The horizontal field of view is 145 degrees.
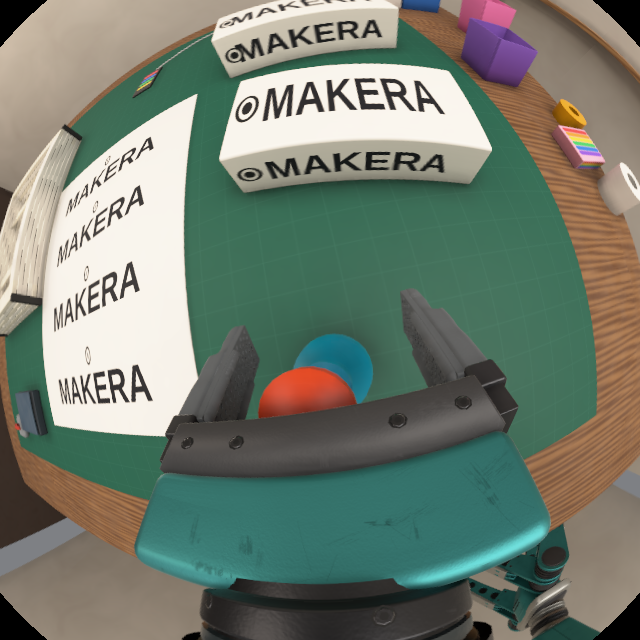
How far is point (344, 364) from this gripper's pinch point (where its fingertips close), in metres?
0.030

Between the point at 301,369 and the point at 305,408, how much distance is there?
0.045ft

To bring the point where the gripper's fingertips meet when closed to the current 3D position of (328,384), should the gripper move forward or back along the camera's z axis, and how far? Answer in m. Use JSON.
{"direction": "back", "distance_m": 0.072}

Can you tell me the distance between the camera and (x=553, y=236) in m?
0.277

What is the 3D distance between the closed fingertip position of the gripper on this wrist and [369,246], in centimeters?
19.8

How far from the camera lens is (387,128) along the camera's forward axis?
232mm

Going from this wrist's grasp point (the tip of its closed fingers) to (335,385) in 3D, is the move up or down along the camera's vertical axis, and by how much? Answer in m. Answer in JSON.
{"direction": "down", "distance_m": 0.017}

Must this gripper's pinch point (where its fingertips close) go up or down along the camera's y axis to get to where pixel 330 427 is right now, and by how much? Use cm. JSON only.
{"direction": "down", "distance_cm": 2.3}

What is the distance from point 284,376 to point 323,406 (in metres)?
0.017

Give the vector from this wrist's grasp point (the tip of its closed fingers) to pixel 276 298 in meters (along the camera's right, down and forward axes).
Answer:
(-0.059, -0.032, 0.170)

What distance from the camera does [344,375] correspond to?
0.444 ft

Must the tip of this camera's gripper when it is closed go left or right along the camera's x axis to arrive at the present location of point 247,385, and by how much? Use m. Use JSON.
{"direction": "left", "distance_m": 0.044}

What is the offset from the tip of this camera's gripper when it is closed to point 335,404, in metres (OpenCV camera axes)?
(0.002, 0.023, -0.074)

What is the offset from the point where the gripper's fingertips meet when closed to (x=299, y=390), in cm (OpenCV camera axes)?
(-1.0, 1.8, -7.3)

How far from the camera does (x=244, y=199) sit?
0.344 meters

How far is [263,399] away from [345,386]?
29 millimetres

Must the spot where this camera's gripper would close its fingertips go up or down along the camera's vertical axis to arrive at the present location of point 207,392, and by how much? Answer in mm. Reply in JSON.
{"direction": "down", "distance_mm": 27}

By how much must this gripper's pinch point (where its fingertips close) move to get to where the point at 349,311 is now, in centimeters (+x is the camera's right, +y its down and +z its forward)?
(3.3, -1.5, 15.7)

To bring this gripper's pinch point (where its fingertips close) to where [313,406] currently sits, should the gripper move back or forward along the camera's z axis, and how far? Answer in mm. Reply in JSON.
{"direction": "back", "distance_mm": 76}

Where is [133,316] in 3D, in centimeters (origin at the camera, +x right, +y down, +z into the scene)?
(-31.8, -0.6, 35.1)
